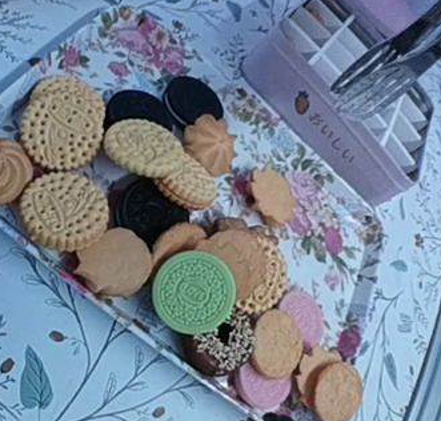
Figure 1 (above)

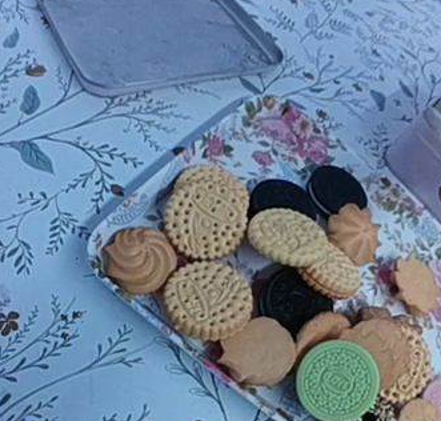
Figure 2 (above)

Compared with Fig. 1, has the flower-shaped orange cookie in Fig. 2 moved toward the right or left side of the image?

right

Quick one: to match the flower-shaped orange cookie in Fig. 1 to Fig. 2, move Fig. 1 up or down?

down

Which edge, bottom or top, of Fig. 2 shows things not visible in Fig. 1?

top

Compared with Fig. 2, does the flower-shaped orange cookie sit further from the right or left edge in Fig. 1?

right

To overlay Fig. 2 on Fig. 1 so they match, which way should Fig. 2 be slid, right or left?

left

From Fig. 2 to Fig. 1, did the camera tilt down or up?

down

